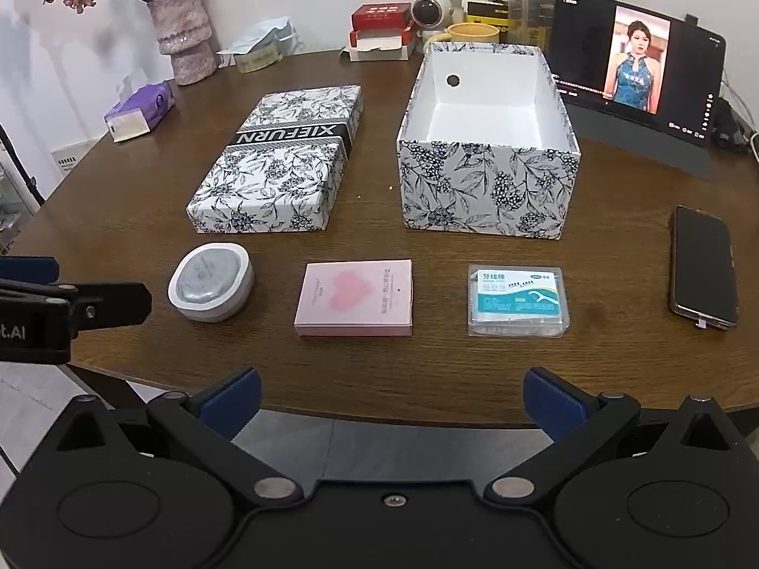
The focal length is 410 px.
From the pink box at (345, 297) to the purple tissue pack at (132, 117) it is 61.7 centimeters.
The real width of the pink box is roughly 9.3 centimeters.
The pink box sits 33.0 centimeters from the camera.
